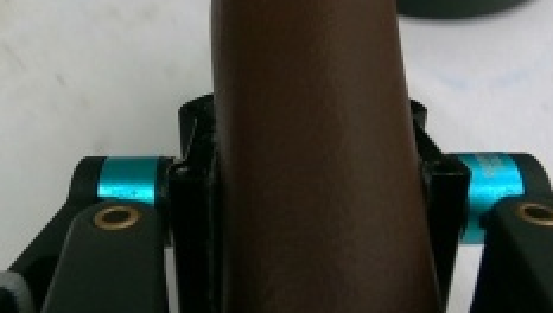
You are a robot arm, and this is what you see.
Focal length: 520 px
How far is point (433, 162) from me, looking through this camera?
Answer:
9.3 centimetres
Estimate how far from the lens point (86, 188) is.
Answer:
8.6 centimetres
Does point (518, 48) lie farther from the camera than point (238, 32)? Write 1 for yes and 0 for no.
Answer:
1
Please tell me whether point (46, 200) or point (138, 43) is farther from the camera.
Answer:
Point (138, 43)
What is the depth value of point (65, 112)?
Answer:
17.0 centimetres
